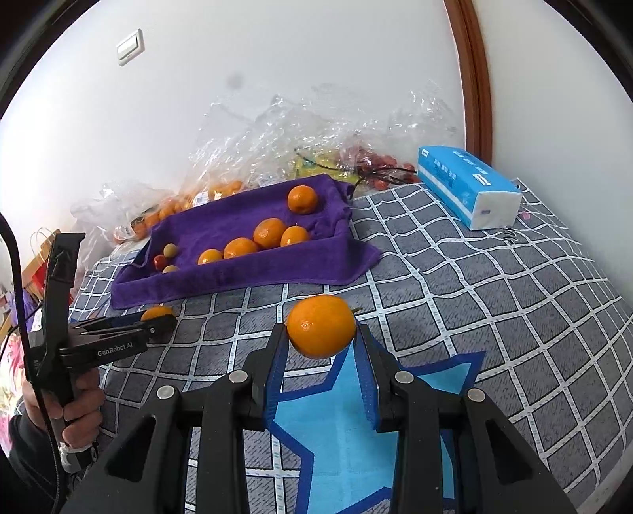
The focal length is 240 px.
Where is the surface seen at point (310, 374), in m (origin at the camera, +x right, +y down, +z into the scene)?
(-0.007, 0.077, 0.166)

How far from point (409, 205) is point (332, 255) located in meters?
0.160

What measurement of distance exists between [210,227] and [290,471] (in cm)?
38.9

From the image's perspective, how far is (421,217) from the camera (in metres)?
0.288

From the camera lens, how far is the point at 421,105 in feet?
1.407

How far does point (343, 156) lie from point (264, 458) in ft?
1.401

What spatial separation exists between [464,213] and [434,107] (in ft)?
1.211

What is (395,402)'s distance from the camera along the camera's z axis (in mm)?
70

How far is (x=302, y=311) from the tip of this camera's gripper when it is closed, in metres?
0.026

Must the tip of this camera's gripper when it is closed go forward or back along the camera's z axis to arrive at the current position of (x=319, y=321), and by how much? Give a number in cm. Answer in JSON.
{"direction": "back", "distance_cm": 2.3}

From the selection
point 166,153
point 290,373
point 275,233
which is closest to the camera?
point 290,373

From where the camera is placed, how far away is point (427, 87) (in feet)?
1.321

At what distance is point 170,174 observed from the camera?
0.504m

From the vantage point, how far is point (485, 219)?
0.241 m

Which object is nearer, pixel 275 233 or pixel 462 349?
pixel 462 349

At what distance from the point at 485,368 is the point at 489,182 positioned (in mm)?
217

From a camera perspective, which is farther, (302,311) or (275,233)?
(275,233)

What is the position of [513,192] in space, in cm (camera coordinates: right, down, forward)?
(23.4, -9.3, 21.6)

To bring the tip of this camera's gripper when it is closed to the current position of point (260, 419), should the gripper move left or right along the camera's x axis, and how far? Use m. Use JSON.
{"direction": "left", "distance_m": 0.020}

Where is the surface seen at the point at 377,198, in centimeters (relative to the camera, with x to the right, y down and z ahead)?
(8.4, -10.6, 34.6)

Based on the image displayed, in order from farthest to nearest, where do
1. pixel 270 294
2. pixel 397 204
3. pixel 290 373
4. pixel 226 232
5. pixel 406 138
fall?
1. pixel 406 138
2. pixel 226 232
3. pixel 397 204
4. pixel 270 294
5. pixel 290 373

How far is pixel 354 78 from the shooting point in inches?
15.80

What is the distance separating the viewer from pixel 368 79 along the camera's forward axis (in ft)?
1.315

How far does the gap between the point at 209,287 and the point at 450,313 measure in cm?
24.3

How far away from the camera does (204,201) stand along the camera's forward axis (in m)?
0.457

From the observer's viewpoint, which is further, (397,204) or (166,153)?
(166,153)

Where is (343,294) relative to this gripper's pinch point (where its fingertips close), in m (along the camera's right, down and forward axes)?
(0.019, -0.014, 0.086)
